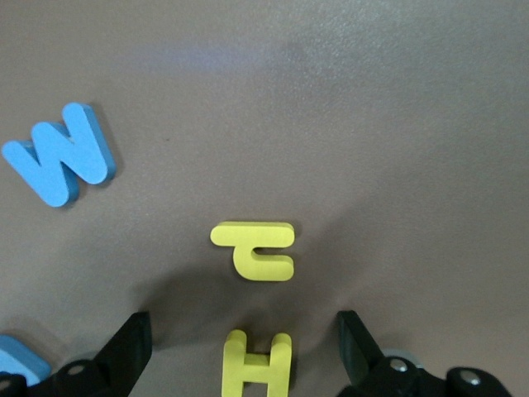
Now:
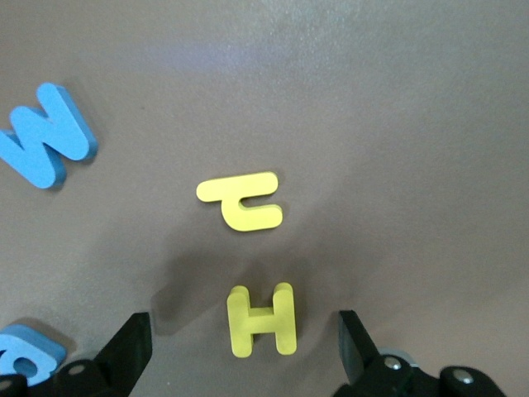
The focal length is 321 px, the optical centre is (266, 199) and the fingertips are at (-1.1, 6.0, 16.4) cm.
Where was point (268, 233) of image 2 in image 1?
[276, 283]
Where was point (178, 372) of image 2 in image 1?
out of view
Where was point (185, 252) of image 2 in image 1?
[189, 289]
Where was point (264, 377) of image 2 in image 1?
out of view
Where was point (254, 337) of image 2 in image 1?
[246, 386]
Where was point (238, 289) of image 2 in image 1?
[237, 336]
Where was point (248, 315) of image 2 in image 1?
[243, 363]
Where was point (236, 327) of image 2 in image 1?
[229, 374]
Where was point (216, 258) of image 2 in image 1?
[219, 299]
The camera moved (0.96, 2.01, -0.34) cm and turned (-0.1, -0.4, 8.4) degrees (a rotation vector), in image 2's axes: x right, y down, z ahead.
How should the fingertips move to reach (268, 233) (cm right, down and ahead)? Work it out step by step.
In image 1: (276, 283)
Lens distortion: small
With the camera's turn undone = (276, 283) rotated by (0.1, 0.4, -8.4) degrees = (290, 280)
Disparity in y = 280 − 233 = 47 px
Pixels from centre = 280 − 199 = 81 px
Depth = (focal length × move down − pixels from centre × move ahead) / disparity = (321 × 2.01 − 81 × (-0.34)) / 47 = (645.21 − (-27.54)) / 47 = 672.75 / 47 = 14.3 cm
Right of the camera = (x − centre x) × depth / focal length = (268 − 266) × 14.3 / 321 = 0.1 cm
Down from the camera = (y − centre y) × depth / focal length = (233 − 199) × 14.3 / 321 = 1.5 cm
Offset = (right, down, depth) − fingertips = (0.1, 1.5, 14.3) − (-1.1, 6.0, 16.4) = (1.2, -4.5, -2.1) cm
Is that point where the fingertips would close? no
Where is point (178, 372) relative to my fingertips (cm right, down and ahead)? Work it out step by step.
In image 1: out of view, so can't triangulate
Depth by eye ≈ 15.7 cm
Right of the camera = (x − centre x) × depth / focal length = (178 − 266) × 15.7 / 321 = -4.3 cm
Down from the camera = (y − centre y) × depth / focal length = (372 − 199) × 15.7 / 321 = 8.5 cm
Offset = (right, down, depth) − fingertips = (-4.3, 8.5, 15.7) − (-1.1, 6.0, 16.4) = (-3.2, 2.5, -0.7) cm
Is that point where the fingertips would close? no
